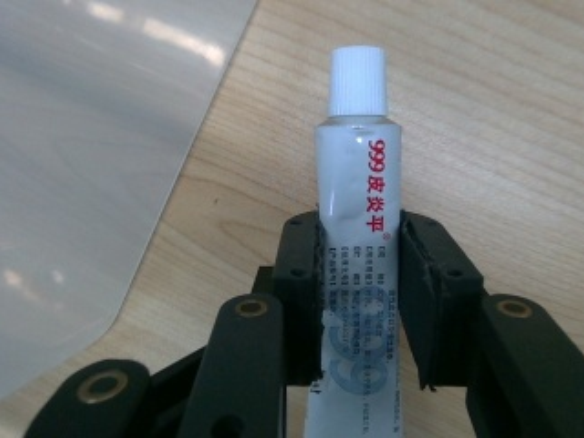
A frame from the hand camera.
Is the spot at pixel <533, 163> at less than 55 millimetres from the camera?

no

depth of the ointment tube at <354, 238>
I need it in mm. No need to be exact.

90 millimetres

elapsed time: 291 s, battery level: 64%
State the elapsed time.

The elapsed time is 291 s.

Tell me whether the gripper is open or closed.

The gripper is closed around an object.

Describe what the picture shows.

A black robotic gripper holds a white ointment tube with red and dark printing above a light wood-grain surface, with a translucent plastic item at the left.

